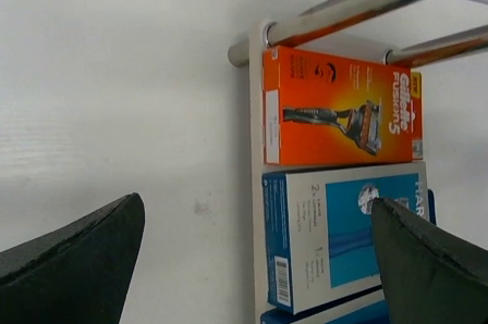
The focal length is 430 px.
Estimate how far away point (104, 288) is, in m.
0.114
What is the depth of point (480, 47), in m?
0.388
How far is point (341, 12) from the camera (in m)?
0.307
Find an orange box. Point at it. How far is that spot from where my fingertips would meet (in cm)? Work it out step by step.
Where the fingertips would meet: at (258, 203), depth ≈ 14.9 cm
Orange box: at (334, 110), depth ≈ 38.7 cm
Forward = object depth - fingertip depth = 38.7 - 14.9 = 23.8 cm
Right of the fingertips ≈ 6.0 cm
Down from the fingertips ≈ -5.6 cm
Distance = √(forward² + right² + down²) = √(23.8² + 6.0² + (-5.6)²) = 25.2 cm
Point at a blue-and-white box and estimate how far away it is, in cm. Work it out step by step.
Pixel: (320, 252)
Opposite edges: (342, 168), (351, 294)
Span in the image = √((351 - 342)² + (294 - 168)²) = 126 px
True span ≈ 11.1 cm
Depth = focal length × true span / span in the image = 430 × 11.1 / 126 = 37.9 cm
